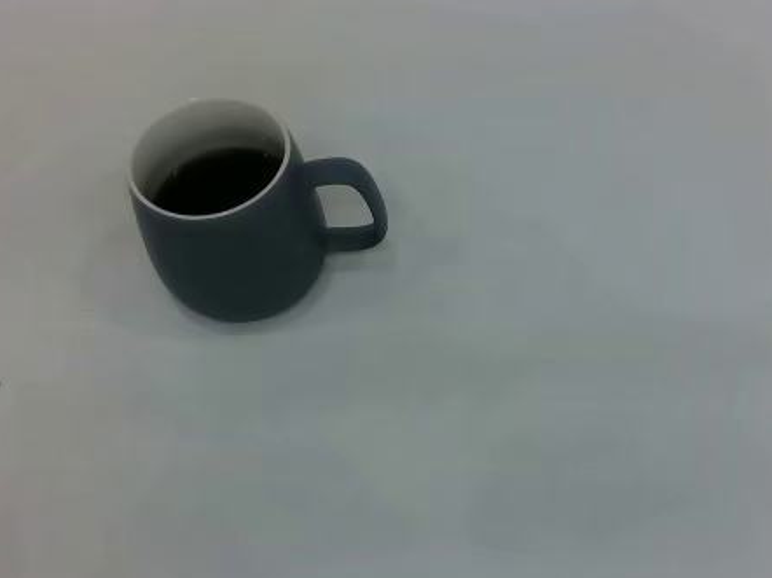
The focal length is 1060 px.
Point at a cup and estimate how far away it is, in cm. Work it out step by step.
Pixel: (229, 255)
Edge pixels: (180, 108), (310, 288)
Span in pixels = sqrt((310 - 180)^2 + (288 - 108)^2) = 222 px
Real span: about 11.3 cm
Distance from the camera = focal length * real span / span in pixels = 1060 * 11.3 / 222 = 54.0 cm
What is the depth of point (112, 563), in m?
0.507
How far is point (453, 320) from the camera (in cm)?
56.8
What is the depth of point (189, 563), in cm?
50.6
